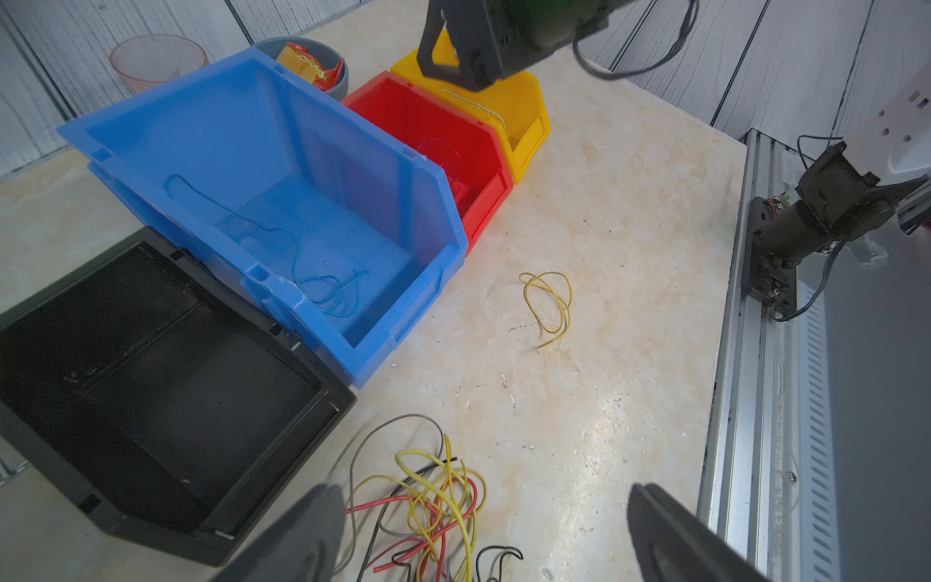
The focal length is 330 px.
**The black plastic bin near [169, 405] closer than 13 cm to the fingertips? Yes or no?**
no

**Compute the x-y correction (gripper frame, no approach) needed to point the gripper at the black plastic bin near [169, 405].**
left 23.2 cm, down 8.3 cm

